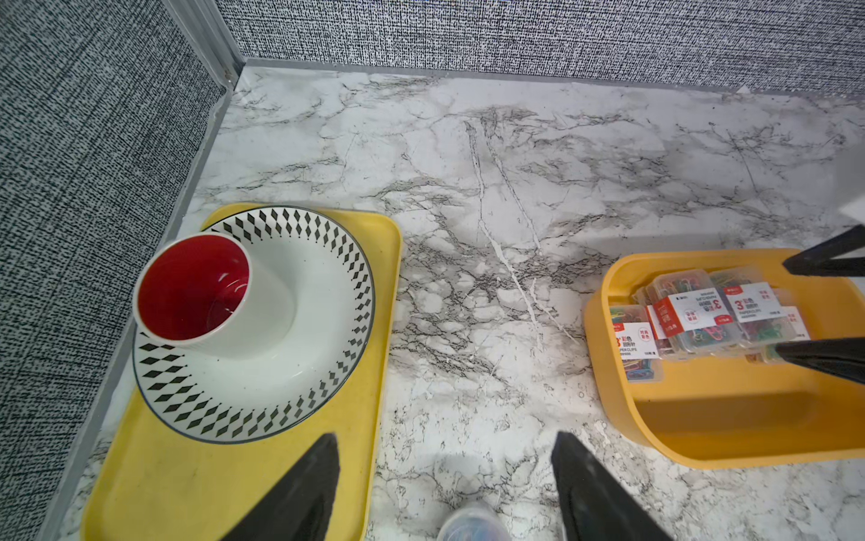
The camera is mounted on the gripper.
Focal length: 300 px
Is the pixel column number of the patterned plate located at (223, 401) higher than that of the image's centre column? Answer: no
From the camera's view, if a tape measure were pulled out from the gripper to reach the red-lined cup, which way would it extend, right or left? Answer: left
